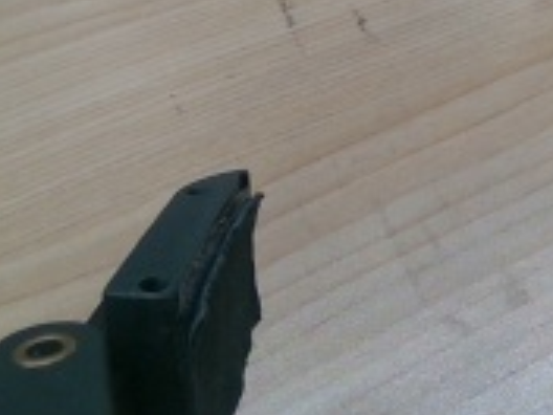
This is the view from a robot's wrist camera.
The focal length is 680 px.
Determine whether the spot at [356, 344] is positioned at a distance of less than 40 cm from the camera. Yep.
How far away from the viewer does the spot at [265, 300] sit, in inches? 6.8 in.
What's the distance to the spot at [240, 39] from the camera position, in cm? 22.0 cm.
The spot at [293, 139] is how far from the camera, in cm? 19.6 cm.
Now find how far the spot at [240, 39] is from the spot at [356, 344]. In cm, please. 10.8 cm.
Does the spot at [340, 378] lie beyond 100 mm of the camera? Yep.
